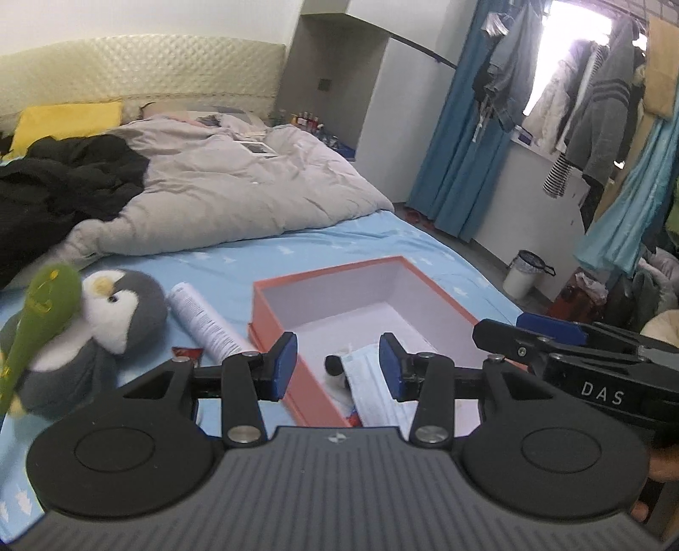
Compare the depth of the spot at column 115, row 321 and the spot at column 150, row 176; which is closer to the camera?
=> the spot at column 115, row 321
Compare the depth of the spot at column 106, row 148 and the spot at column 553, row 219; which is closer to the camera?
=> the spot at column 106, row 148
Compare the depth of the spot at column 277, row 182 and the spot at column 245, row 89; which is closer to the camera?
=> the spot at column 277, row 182
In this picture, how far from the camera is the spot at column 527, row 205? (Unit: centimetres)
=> around 198 centimetres
